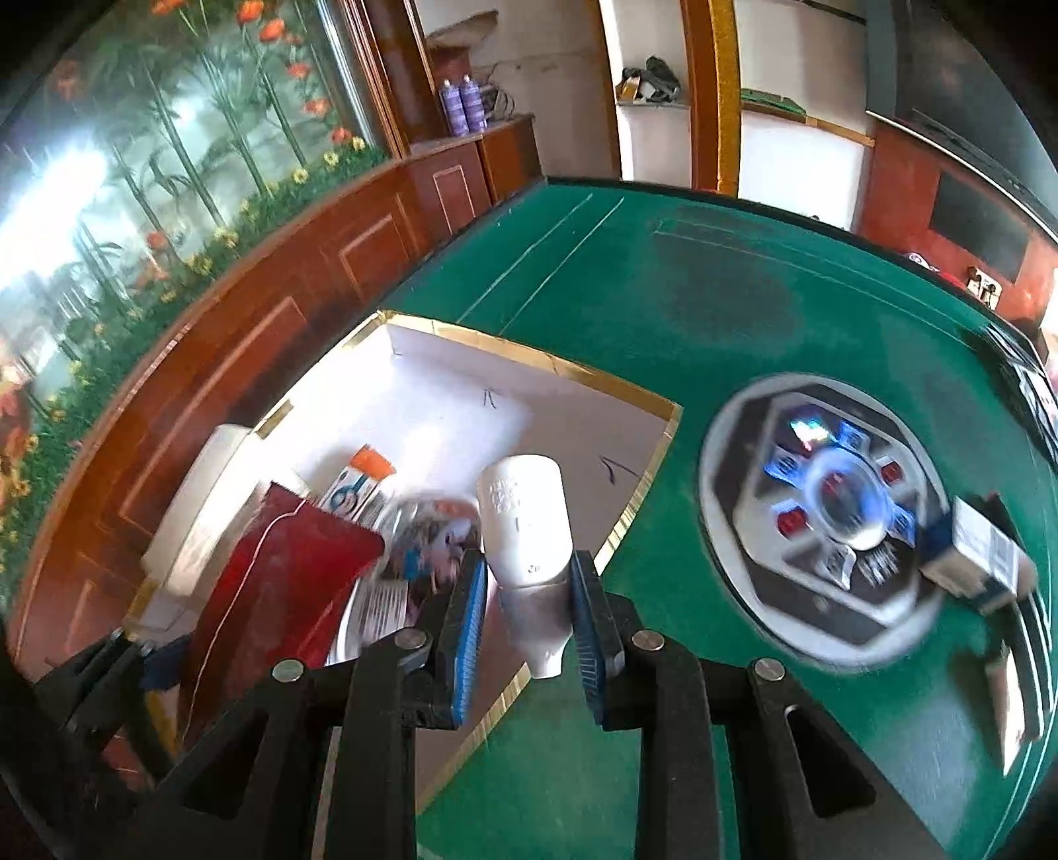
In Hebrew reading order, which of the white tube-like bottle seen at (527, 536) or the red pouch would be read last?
The red pouch.
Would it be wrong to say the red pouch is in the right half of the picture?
Yes.
